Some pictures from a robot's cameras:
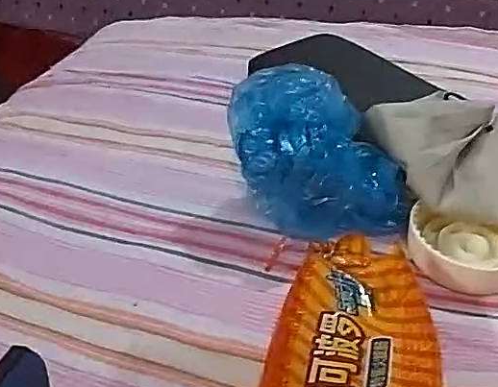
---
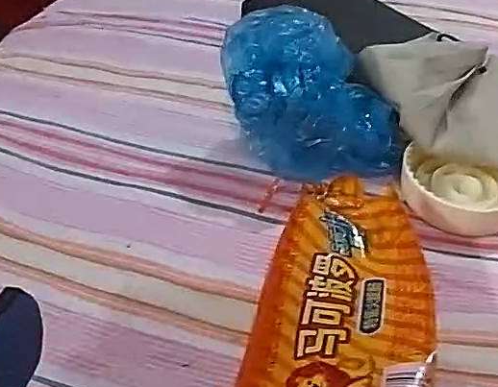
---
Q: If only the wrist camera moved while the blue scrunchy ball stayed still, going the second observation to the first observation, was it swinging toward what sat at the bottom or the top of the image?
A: The top.
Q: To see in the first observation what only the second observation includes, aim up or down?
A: Down.
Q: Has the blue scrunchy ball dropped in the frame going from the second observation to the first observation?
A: Yes.
